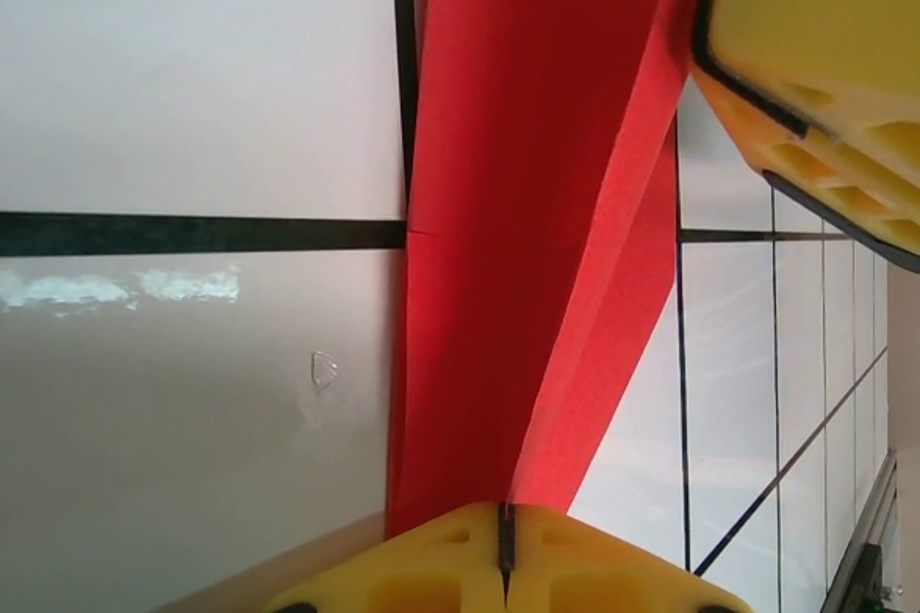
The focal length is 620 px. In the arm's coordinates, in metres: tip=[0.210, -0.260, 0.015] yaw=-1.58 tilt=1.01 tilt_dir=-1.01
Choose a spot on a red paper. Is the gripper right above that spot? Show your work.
Red paper: pixel (540, 247)
Going straight down, the gripper lands at: (460, 523)
Gap right in the image ~ -0.006 m (measured parallel to the ground, though from here the point appears right of the landing spot)
Gap up in the image ~ 0.043 m
Image right, in the arm's axes = (cos(yaw), sin(yaw)) = (cos(-1.58), sin(-1.58)) = (-0.009, -1.000)
Image up, in the arm's axes = (-sin(yaw), cos(yaw)) = (1.000, -0.009)
Move = gap right * image right + gap up * image up = -0.006 * (-0.009, -1.000) + 0.043 * (1.000, -0.009) = (0.043, 0.006) m
Goal = tip + move = (0.210, -0.260) + (0.043, 0.006) = (0.253, -0.254) m
Distance to move = sqrt(0.043**2 + 0.006**2) = 0.043 m
Lined up (within 0.02 m)? 0.043 >= 0.02, so no
